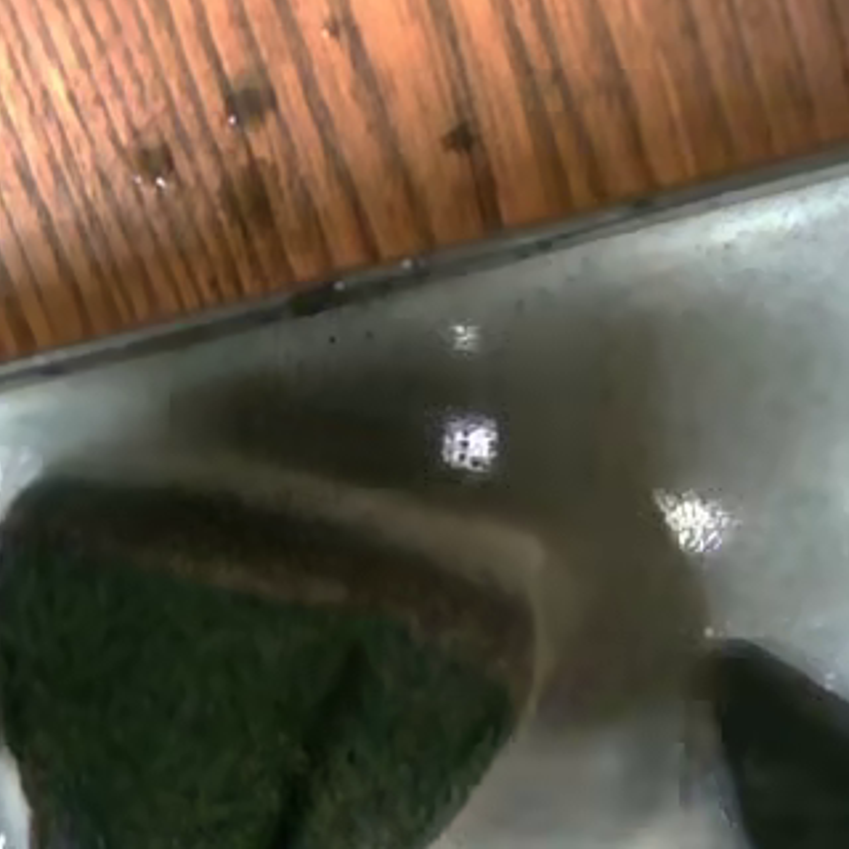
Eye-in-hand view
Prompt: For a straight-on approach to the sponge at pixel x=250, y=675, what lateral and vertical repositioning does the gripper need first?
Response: 0.8 centimetres to the left / 0.8 centimetres up

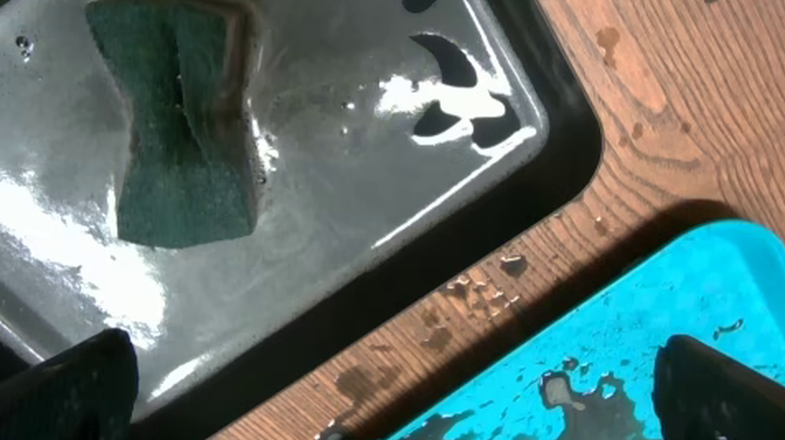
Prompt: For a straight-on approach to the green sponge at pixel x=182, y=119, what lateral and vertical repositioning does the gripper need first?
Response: 7.5 centimetres to the left / 0.5 centimetres up

